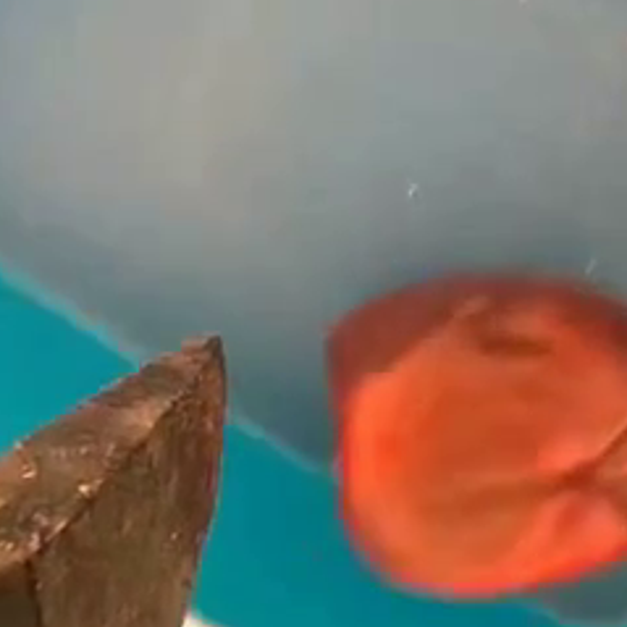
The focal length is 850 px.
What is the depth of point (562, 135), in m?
0.192
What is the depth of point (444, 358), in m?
0.147
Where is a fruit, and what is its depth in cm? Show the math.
Pixel: (489, 431)
Edges: (486, 277), (512, 593)
Size in the image = √((512 − 486)² + (593 − 277)²) = 317 px
Actual size ≈ 5.5 cm
Distance from the camera = focal length × actual size / size in the image = 850 × 5.5 / 317 = 14.7 cm
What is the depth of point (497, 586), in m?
0.145
